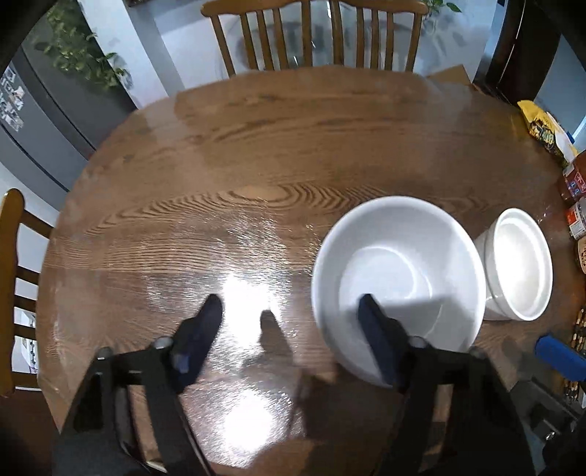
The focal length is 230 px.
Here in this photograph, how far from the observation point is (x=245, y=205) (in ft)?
0.655

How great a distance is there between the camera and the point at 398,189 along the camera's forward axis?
19.3cm

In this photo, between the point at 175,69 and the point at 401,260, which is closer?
the point at 401,260

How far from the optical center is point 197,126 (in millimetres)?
257

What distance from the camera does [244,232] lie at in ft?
0.623

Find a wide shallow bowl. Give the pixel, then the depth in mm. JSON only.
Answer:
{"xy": [396, 278], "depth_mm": 158}

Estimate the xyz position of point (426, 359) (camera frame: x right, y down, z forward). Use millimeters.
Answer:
(47, 43, 62)

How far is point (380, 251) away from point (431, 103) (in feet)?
0.881

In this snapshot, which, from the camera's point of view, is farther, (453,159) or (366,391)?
(453,159)

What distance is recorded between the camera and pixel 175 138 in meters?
0.254

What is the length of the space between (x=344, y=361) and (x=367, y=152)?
194 mm

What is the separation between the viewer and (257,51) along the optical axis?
690 mm

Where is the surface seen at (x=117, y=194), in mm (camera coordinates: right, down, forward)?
(-240, -61, 231)

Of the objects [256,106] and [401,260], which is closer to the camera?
[401,260]

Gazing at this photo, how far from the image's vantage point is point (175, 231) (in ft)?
0.647

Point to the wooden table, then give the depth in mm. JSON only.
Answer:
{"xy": [256, 147], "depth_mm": 227}

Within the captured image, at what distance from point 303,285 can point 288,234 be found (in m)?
0.044

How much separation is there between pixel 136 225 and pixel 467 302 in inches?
12.33

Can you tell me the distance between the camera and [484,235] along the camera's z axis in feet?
0.387
